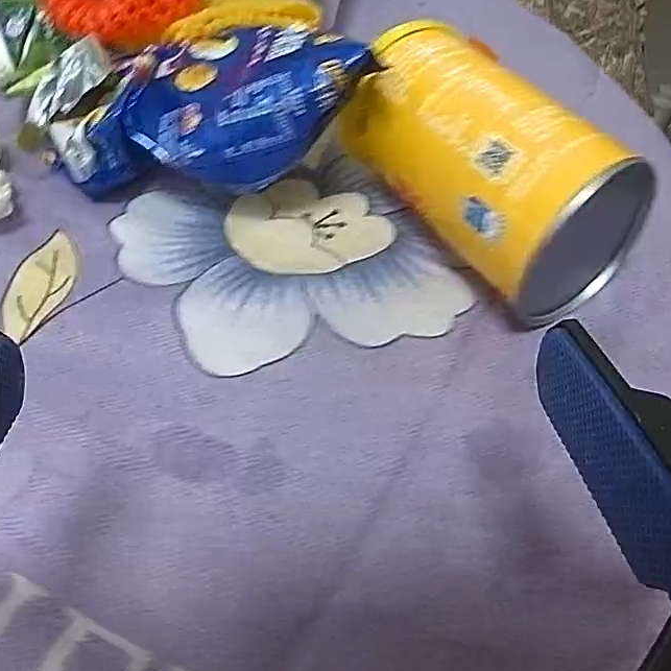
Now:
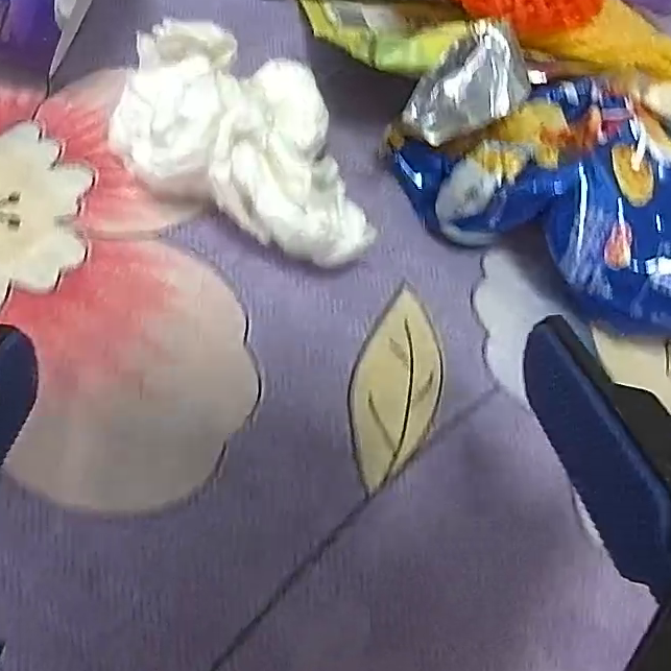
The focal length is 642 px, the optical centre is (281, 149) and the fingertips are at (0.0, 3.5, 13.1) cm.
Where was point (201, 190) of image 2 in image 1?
out of view
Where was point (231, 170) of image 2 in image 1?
out of view
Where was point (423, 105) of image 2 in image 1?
[37, 105]
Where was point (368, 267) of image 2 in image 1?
[33, 223]
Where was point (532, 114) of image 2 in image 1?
[116, 81]
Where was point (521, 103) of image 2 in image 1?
[104, 77]
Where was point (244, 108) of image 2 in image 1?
out of view
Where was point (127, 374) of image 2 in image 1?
out of view
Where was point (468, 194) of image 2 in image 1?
[71, 146]
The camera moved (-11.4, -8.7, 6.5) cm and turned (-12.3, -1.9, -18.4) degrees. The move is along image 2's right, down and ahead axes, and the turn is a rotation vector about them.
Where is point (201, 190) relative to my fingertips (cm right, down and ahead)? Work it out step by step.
Match in image 1: out of view, so can't triangulate
Depth by eye ≈ 15.7 cm
Right of the camera = (x - centre x) × depth / focal length = (201 - 281) × 15.7 / 642 = -2.0 cm
Down from the camera = (y - centre y) × depth / focal length = (190 - 149) × 15.7 / 642 = 1.0 cm
Offset = (right, down, depth) - fingertips = (-2.0, 1.0, 15.7) - (0.0, 3.5, 13.1) = (-2.0, -2.5, 2.6) cm
If I closed now, would that point be between the fingertips? no
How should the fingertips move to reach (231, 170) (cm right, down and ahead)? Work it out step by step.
Match in image 1: out of view, so can't triangulate
Depth by eye ≈ 15.4 cm
Right of the camera = (x - centre x) × depth / focal length = (231 - 281) × 15.4 / 642 = -1.2 cm
Down from the camera = (y - centre y) × depth / focal length = (170 - 149) × 15.4 / 642 = 0.5 cm
Offset = (right, down, depth) - fingertips = (-1.2, 0.5, 15.4) - (0.0, 3.5, 13.1) = (-1.2, -3.0, 2.3) cm
If I closed now, would that point be between the fingertips? no
